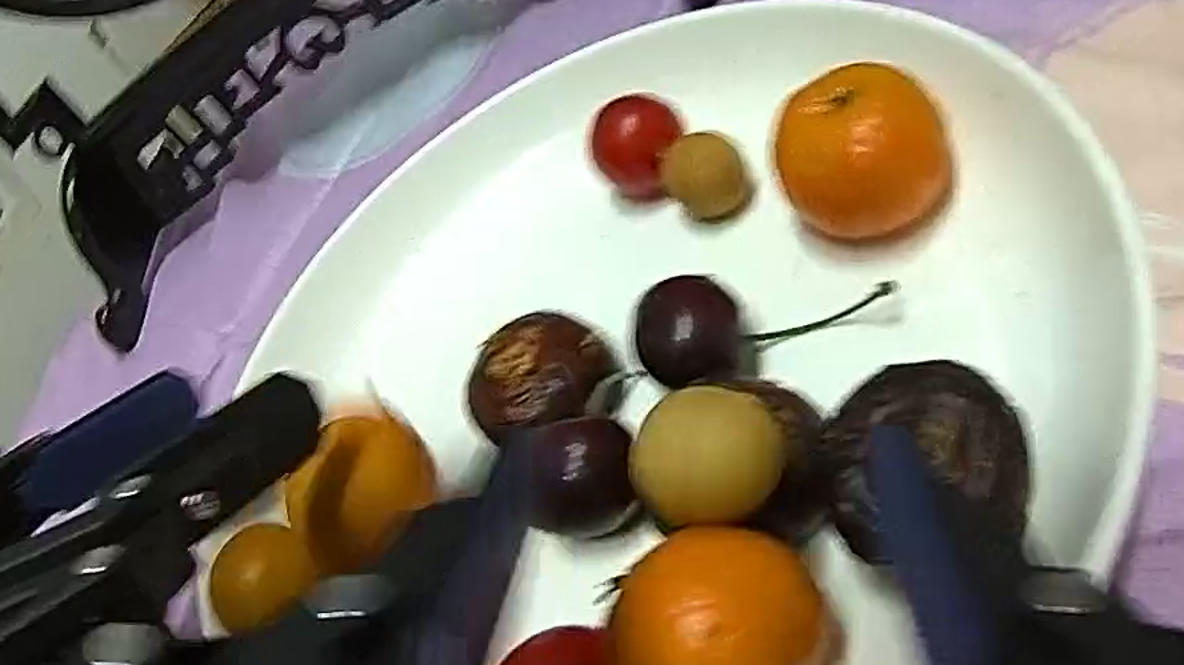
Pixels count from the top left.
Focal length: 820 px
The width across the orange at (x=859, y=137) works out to 1.7 inches.
